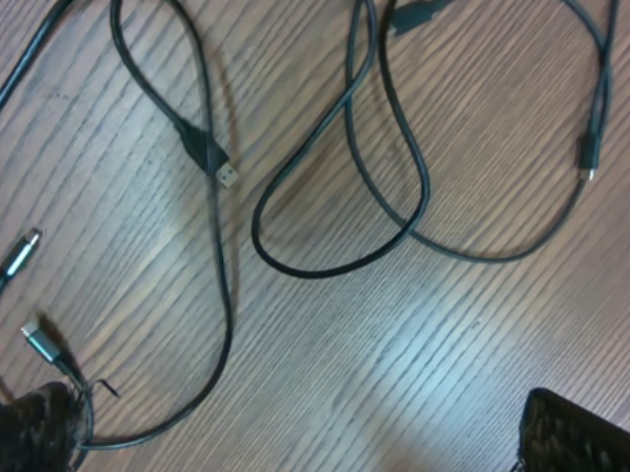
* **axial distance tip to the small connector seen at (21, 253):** 16.6 centimeters
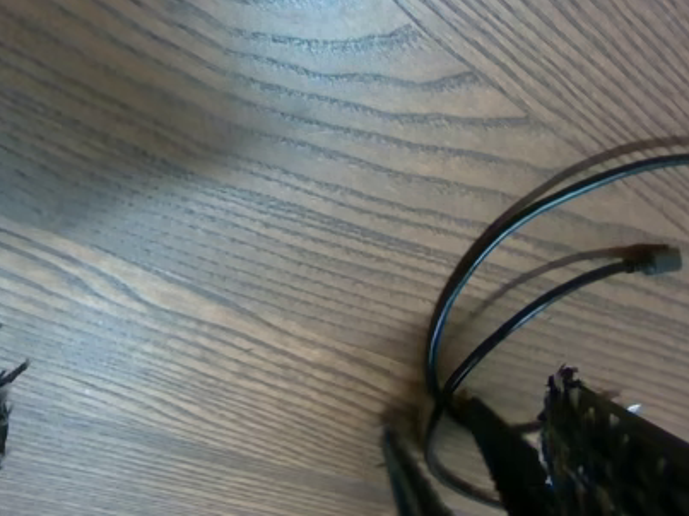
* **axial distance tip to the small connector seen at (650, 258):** 15.9 centimeters
